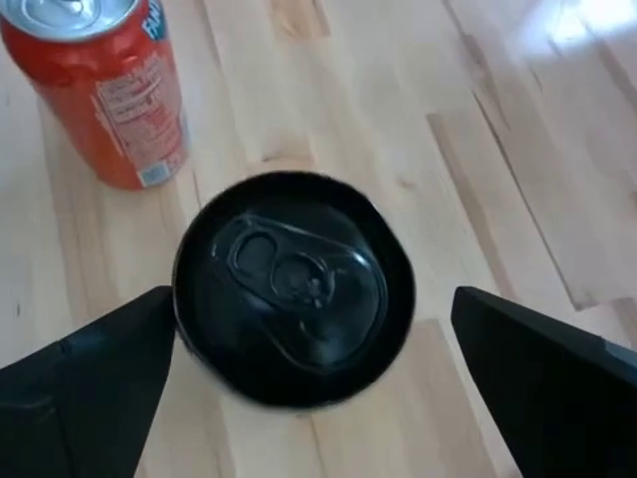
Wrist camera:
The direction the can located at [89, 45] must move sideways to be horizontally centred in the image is right.
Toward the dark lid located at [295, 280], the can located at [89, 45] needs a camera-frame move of 7.5cm right, 8.1cm down and 6.3cm back.
